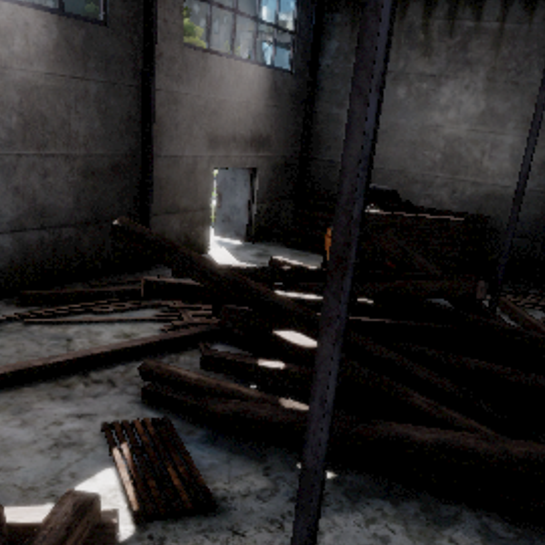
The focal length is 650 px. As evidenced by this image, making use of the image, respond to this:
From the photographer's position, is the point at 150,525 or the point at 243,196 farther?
the point at 243,196

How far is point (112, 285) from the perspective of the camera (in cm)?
1378

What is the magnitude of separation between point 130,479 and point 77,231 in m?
8.00

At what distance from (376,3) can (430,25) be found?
17.0m

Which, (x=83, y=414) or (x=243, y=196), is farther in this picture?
(x=243, y=196)

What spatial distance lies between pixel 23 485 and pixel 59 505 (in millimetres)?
2037

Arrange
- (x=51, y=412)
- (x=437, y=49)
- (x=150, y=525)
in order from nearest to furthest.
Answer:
(x=150, y=525) < (x=51, y=412) < (x=437, y=49)

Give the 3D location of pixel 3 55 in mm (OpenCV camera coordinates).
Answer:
(-4363, -3388, 11502)

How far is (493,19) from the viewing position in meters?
18.9

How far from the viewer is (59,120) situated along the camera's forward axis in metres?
12.7

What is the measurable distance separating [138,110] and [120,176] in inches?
57.0

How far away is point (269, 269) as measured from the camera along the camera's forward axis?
1068cm

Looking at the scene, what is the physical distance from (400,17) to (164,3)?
8.02 metres

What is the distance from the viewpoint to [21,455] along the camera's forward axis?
6757mm

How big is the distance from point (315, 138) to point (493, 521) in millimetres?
16851

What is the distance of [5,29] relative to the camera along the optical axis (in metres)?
11.5

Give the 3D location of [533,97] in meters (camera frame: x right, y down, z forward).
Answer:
(7.15, -4.59, 18.58)

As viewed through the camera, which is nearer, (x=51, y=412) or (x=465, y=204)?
(x=51, y=412)

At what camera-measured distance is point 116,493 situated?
6195mm

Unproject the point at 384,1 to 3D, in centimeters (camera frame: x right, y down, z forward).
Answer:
(65, -151, 404)

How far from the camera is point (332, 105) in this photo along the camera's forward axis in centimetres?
2135

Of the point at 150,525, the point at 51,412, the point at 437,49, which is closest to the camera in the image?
the point at 150,525

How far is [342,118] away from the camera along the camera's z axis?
69.7 feet
